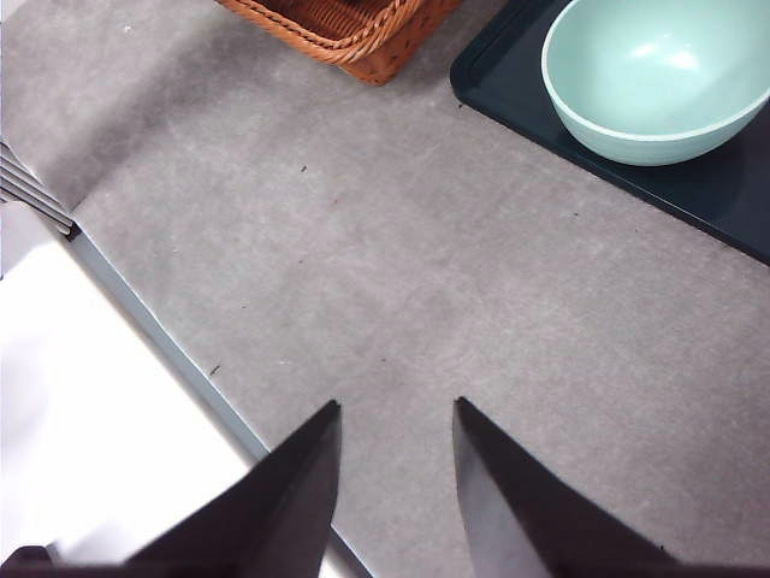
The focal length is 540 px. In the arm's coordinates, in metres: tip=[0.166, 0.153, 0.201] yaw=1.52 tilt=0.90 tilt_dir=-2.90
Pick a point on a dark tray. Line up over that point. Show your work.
Dark tray: at (717, 192)
Going straight down, the gripper lands at: (512, 500)
Gap right in the picture ~ 0.127 m
Gap up in the picture ~ 0.157 m
Picture right, in the arm's axes = (cos(yaw), sin(yaw)) = (cos(1.52), sin(1.52)) = (0.051, 0.999)
Picture up, in the arm's axes = (-sin(yaw), cos(yaw)) = (-0.999, 0.051)
Move = gap right * picture right + gap up * picture up = 0.127 * (0.051, 0.999) + 0.157 * (-0.999, 0.051) = (-0.150, 0.135) m
Goal = tip + move = (0.166, 0.153) + (-0.150, 0.135) = (0.016, 0.288) m
Distance to move = sqrt((-0.150)**2 + 0.135**2) = 0.202 m
Already lined up (within 0.02 m)? 0.202 >= 0.02, so no
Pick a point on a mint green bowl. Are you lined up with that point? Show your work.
Mint green bowl: at (656, 81)
Going straight down, the gripper lands at: (512, 500)
Gap right in the picture ~ 0.111 m
Gap up in the picture ~ 0.240 m
Picture right, in the arm's axes = (cos(yaw), sin(yaw)) = (cos(1.52), sin(1.52)) = (0.051, 0.999)
Picture up, in the arm's axes = (-sin(yaw), cos(yaw)) = (-0.999, 0.051)
Move = gap right * picture right + gap up * picture up = 0.111 * (0.051, 0.999) + 0.240 * (-0.999, 0.051) = (-0.234, 0.123) m
Goal = tip + move = (0.166, 0.153) + (-0.234, 0.123) = (-0.068, 0.276) m
Distance to move = sqrt((-0.234)**2 + 0.123**2) = 0.264 m
Lined up (within 0.02 m)? 0.264 >= 0.02, so no
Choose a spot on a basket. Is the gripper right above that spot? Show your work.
Basket: at (365, 36)
Going straight down, the gripper lands at: (512, 500)
Gap right in the picture ~ -0.057 m
Gap up in the picture ~ 0.267 m
Picture right, in the arm's axes = (cos(yaw), sin(yaw)) = (cos(1.52), sin(1.52)) = (0.051, 0.999)
Picture up, in the arm's axes = (-sin(yaw), cos(yaw)) = (-0.999, 0.051)
Move = gap right * picture right + gap up * picture up = -0.057 * (0.051, 0.999) + 0.267 * (-0.999, 0.051) = (-0.270, -0.043) m
Goal = tip + move = (0.166, 0.153) + (-0.270, -0.043) = (-0.104, 0.110) m
Distance to move = sqrt((-0.270)**2 + (-0.043)**2) = 0.273 m
Lined up (within 0.02 m)? 0.273 >= 0.02, so no
